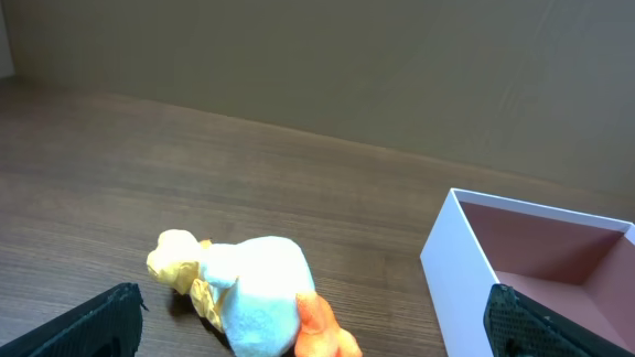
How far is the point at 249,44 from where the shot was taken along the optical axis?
22.30 inches

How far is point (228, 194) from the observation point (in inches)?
16.97

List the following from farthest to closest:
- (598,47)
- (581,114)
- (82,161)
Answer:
(581,114) → (598,47) → (82,161)

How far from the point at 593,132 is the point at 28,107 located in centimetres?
89.6

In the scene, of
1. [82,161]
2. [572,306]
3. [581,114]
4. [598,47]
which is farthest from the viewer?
[581,114]

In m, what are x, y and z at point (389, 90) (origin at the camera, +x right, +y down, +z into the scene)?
(0.118, -0.144, 0.585)

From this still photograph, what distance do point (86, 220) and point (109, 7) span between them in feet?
1.270

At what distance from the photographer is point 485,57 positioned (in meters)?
0.549

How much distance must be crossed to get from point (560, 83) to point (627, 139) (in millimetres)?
167

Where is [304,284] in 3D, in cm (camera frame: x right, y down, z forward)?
(-0.9, 7.4, 24.9)

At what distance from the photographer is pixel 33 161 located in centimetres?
41.6

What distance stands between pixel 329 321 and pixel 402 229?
205mm

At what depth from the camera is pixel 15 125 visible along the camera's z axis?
0.475m

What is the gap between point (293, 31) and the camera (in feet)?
1.807

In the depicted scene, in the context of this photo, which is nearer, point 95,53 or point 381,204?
point 381,204

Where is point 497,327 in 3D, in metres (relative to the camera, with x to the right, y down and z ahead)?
(0.045, 0.037, 0.089)

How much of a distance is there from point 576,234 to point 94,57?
2.398 feet

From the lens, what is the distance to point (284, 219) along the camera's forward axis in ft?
1.342

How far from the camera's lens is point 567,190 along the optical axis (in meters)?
0.626

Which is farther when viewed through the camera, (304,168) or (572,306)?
(304,168)

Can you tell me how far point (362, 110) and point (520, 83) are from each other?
0.254 meters

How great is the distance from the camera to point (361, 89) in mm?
588

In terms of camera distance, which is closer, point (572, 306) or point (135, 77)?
point (572, 306)
